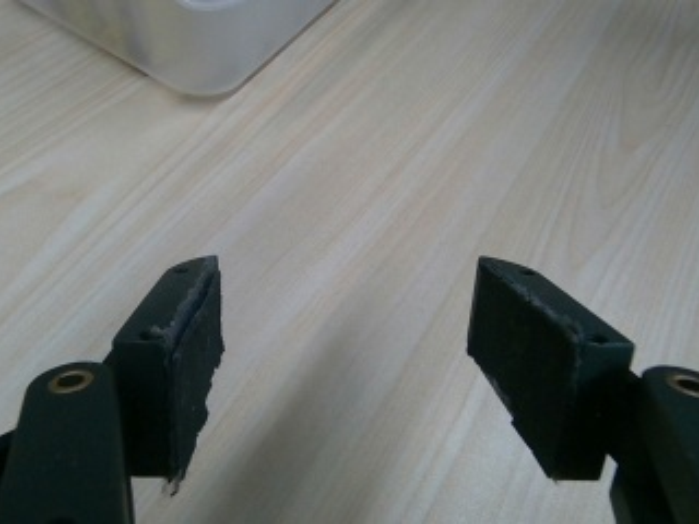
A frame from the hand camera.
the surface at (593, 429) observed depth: 76 millimetres.
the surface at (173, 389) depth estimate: 68 millimetres.
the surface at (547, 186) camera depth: 218 millimetres.
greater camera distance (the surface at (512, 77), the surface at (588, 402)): The surface at (512, 77).
